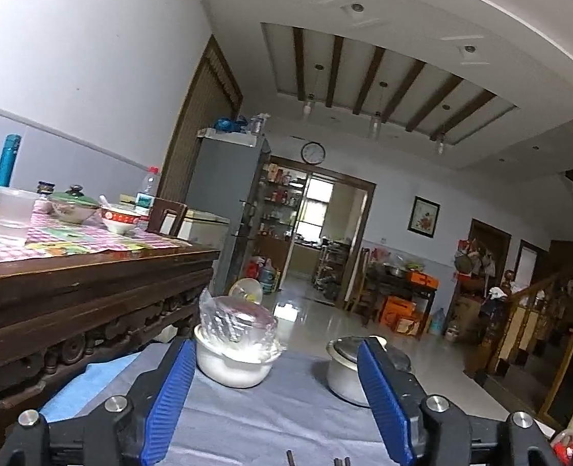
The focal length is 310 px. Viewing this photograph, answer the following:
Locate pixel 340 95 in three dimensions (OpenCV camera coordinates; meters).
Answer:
(0.701, -1.780, 3.726)

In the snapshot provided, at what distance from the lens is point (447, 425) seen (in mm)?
65

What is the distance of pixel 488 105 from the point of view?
264.1 cm

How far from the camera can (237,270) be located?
3542 mm

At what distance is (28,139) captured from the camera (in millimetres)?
1029

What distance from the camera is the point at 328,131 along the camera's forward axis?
4.83 metres

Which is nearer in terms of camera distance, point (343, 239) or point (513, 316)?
point (513, 316)

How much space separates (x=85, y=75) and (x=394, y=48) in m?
2.38

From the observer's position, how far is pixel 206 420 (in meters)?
0.42

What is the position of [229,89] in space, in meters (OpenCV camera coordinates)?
(-0.678, -1.772, 3.523)

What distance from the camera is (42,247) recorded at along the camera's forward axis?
0.39m

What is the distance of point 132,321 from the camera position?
1.902 feet

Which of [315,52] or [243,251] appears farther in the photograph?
[243,251]

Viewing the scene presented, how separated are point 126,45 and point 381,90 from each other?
2.79 metres

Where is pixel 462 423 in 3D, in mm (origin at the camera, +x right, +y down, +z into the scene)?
(50, 51, 65)

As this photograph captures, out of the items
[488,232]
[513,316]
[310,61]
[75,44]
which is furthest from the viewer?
[488,232]

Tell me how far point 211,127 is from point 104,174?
5.999 feet

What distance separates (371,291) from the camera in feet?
14.49

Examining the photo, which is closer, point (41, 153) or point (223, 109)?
point (41, 153)

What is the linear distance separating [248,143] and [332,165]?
2104mm

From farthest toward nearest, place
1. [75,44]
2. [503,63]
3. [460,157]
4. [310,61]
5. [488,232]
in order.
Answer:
1. [488,232]
2. [460,157]
3. [310,61]
4. [503,63]
5. [75,44]

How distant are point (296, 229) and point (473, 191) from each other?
3.15 meters

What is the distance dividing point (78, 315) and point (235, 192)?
107.58 inches
